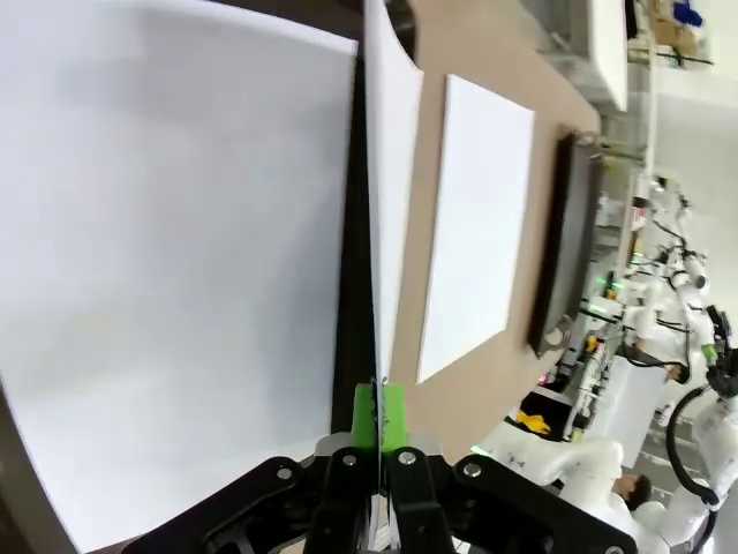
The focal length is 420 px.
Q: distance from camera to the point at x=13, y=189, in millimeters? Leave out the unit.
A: 119
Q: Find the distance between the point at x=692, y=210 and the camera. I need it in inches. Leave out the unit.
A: 153.0
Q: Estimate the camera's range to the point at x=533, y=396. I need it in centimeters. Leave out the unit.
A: 258.9
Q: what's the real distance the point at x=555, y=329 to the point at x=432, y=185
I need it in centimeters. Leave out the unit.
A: 58.8
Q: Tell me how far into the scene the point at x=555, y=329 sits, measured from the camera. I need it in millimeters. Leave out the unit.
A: 796
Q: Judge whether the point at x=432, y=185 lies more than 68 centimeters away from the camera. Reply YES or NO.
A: NO.
